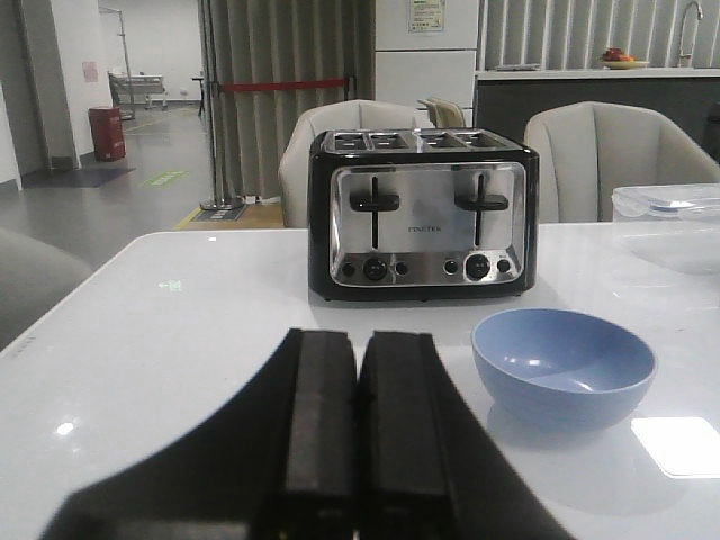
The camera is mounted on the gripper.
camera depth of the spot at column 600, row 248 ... 32.6 inches.
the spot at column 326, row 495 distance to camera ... 2.9 inches.
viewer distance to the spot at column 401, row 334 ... 4.5 inches.
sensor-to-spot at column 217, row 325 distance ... 23.5 inches.
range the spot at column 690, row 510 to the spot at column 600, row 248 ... 20.8 inches.
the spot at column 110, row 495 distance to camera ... 2.5 inches.
